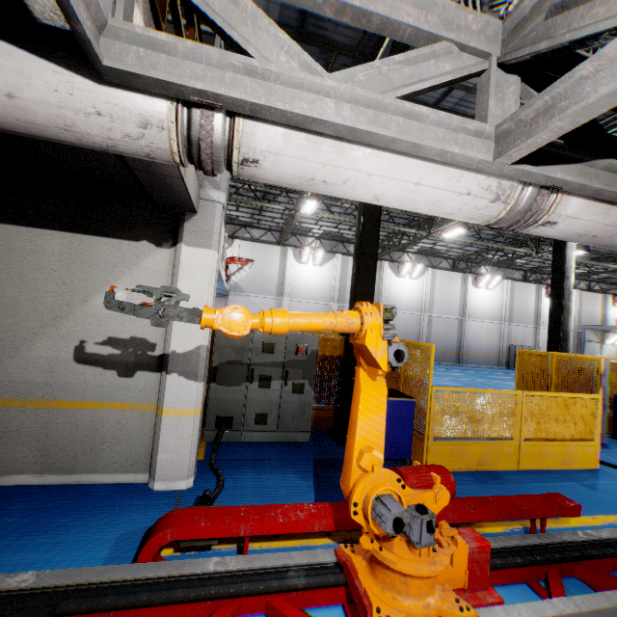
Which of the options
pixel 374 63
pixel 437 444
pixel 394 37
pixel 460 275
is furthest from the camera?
pixel 460 275

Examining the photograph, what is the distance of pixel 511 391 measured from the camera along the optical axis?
233 inches

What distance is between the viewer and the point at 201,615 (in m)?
2.39

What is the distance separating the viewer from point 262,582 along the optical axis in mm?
2486

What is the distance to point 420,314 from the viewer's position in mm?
25938

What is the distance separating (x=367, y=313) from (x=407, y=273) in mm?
24371

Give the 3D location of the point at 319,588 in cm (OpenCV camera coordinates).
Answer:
(9, 236, 260)

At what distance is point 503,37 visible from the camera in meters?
1.75

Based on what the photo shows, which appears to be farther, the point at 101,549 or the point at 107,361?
the point at 107,361

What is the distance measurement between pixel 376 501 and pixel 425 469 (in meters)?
0.66

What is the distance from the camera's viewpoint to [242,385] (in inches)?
236

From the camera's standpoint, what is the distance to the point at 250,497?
4.16 metres

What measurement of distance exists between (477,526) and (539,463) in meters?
3.10

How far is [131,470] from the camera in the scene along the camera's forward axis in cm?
425

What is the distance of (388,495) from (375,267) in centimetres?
509

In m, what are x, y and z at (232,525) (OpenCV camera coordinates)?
(-0.66, 1.90, 2.70)

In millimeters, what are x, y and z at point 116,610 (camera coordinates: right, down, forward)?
(-1408, 2212, 2258)

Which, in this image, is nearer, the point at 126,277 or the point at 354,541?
the point at 354,541

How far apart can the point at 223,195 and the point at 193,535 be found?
13.2ft

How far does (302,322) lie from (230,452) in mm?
4333

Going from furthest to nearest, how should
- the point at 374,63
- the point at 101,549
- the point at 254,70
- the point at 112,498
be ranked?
the point at 112,498 → the point at 101,549 → the point at 374,63 → the point at 254,70

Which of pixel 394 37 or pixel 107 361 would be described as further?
pixel 107 361

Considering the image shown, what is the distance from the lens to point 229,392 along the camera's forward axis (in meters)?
5.95
